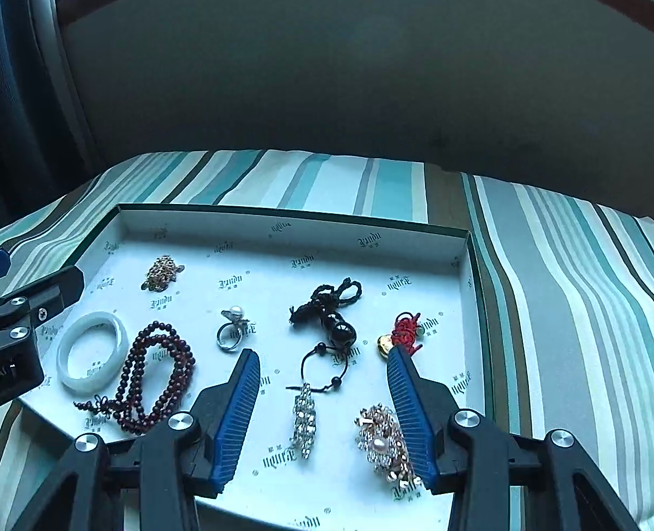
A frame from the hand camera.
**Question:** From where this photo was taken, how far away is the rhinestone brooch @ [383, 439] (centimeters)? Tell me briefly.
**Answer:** The depth of the rhinestone brooch @ [383, 439] is 15.5cm.

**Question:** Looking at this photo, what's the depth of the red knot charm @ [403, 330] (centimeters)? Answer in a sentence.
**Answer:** In camera coordinates, the red knot charm @ [403, 330] has a depth of 20.8cm.

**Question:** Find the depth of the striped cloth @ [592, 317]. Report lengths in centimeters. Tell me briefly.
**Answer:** From the lens, the striped cloth @ [592, 317] is about 21.6cm away.

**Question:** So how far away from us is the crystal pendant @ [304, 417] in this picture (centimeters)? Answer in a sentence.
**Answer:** The range from the camera to the crystal pendant @ [304, 417] is 17.1cm.

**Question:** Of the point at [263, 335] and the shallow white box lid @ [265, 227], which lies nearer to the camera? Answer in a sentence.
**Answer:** Of the point at [263, 335] and the shallow white box lid @ [265, 227], the shallower in depth is the point at [263, 335].

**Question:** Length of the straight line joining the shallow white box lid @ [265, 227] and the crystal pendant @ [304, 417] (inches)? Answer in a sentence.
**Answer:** Measured in 3D, the distance from the shallow white box lid @ [265, 227] to the crystal pendant @ [304, 417] is 6.3in.

